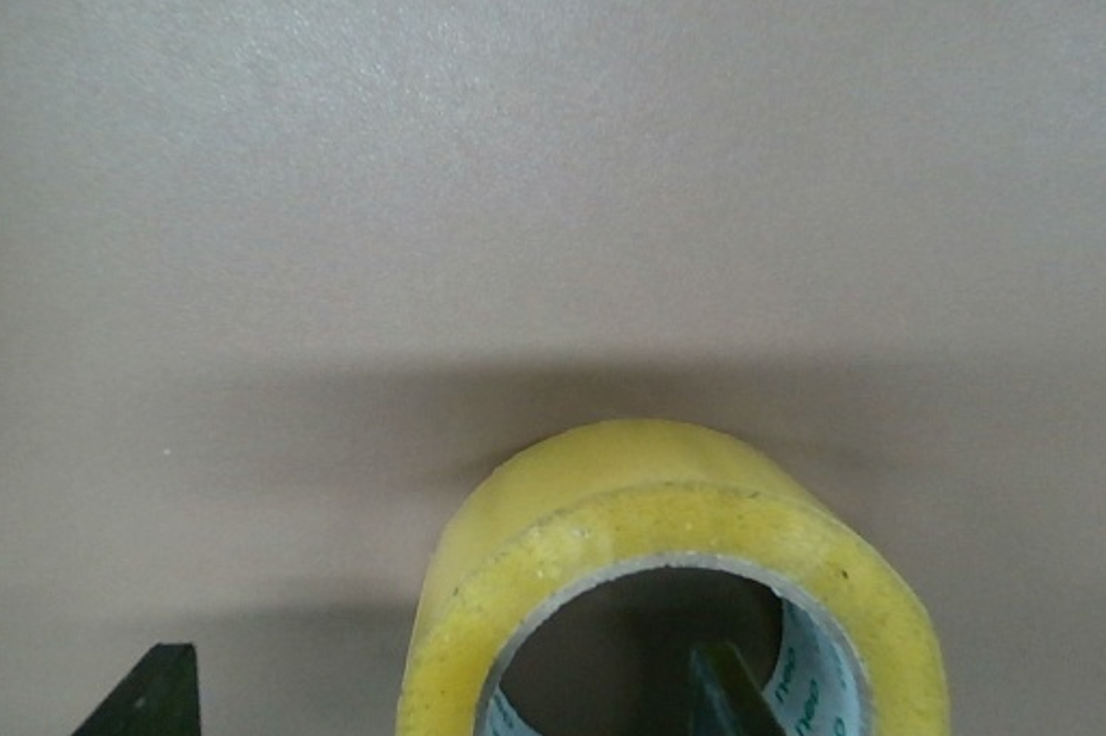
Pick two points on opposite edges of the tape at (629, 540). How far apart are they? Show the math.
Physical size ≈ 9.3 cm
Edge pixels: (413, 637), (934, 637)
Apparent size = 934 − 413 = 521 px
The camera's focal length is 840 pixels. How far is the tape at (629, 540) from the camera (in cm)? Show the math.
Depth = focal length × physical size ÷ apparent size = 840 × 9.3 ÷ 521 = 15.0 cm
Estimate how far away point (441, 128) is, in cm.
18.4
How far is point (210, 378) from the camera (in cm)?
19.2
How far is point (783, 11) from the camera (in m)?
0.182
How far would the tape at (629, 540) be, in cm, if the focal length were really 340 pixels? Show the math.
Depth = focal length × physical size ÷ apparent size = 340 × 9.3 ÷ 521 = 6.1 cm
